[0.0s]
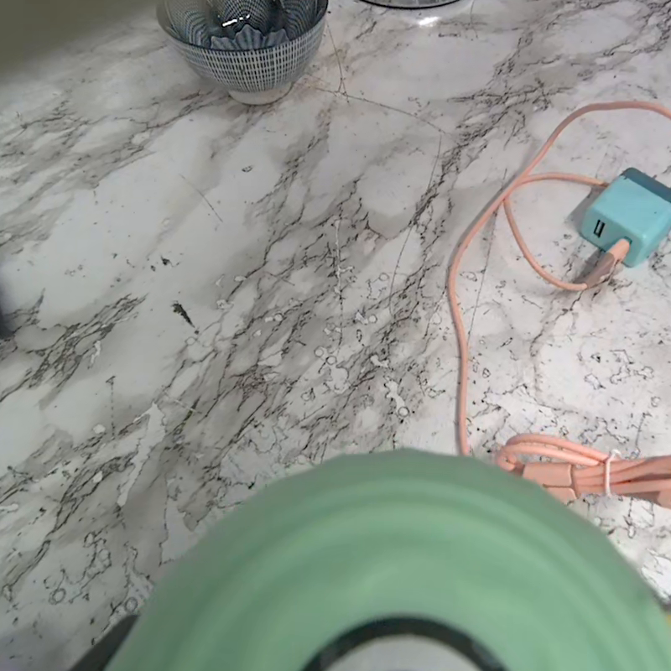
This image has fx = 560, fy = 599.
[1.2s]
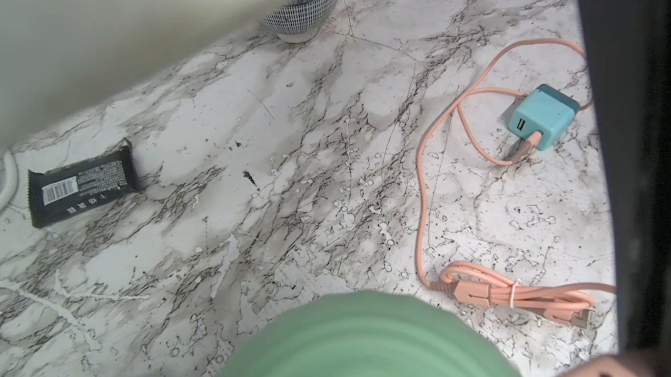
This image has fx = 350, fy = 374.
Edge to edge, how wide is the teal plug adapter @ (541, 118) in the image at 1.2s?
4.5 centimeters
